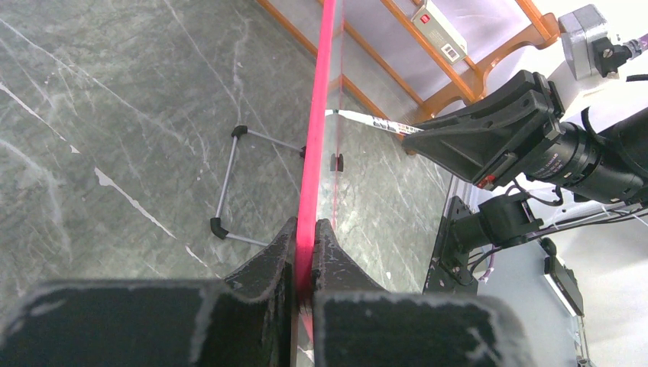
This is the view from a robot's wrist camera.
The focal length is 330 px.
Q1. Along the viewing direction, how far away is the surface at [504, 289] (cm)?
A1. 68.6 centimeters.

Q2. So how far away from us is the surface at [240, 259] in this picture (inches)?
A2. 14.3 inches.

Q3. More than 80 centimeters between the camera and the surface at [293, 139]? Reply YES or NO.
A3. NO.

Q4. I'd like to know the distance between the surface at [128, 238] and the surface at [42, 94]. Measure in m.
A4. 0.160 meters.

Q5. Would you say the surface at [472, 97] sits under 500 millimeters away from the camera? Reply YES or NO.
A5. NO.

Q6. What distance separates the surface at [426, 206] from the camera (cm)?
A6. 63.9 centimeters.

